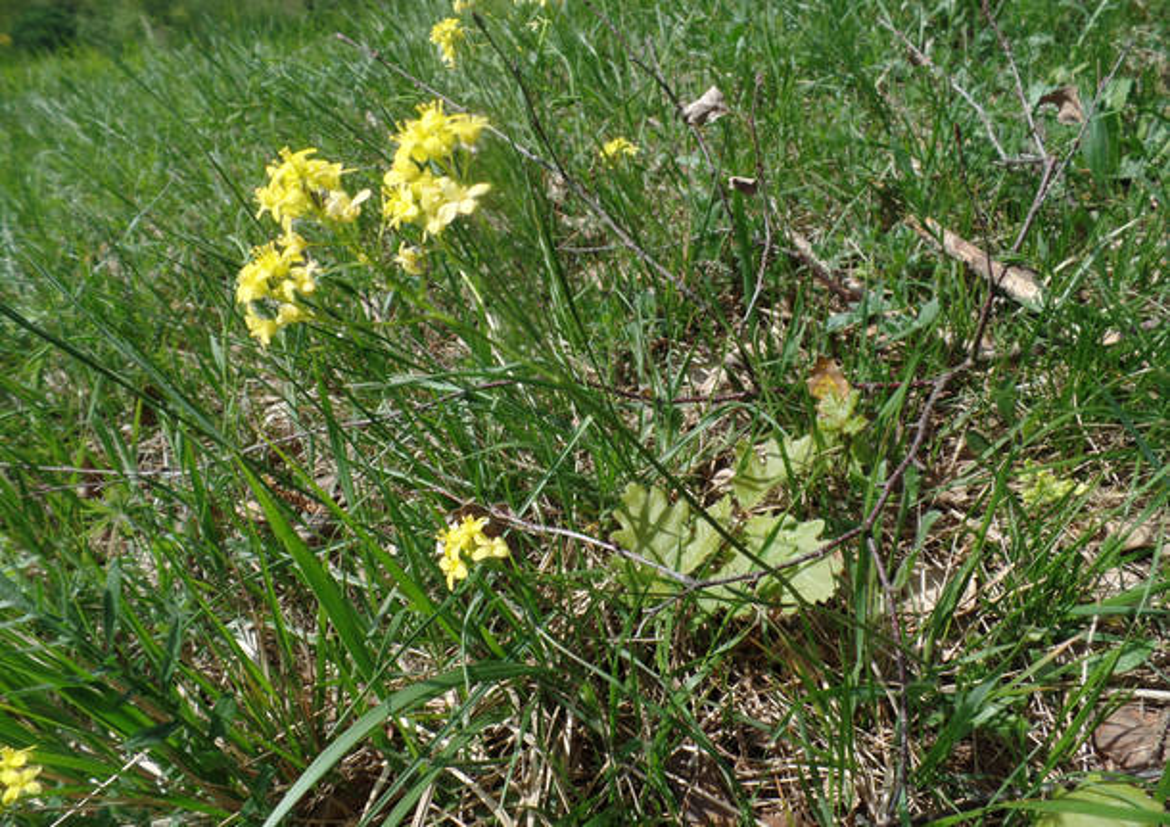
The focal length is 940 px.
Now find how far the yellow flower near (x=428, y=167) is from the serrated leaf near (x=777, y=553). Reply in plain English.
I'd say 0.273 m.
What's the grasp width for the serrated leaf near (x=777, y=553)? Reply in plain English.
Maybe 0.053 m.
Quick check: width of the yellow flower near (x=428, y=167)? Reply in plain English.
That'd be about 0.047 m.
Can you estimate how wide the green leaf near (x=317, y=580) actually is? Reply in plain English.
I'd put it at 0.011 m.
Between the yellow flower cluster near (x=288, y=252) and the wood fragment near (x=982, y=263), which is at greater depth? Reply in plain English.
The wood fragment is farther.
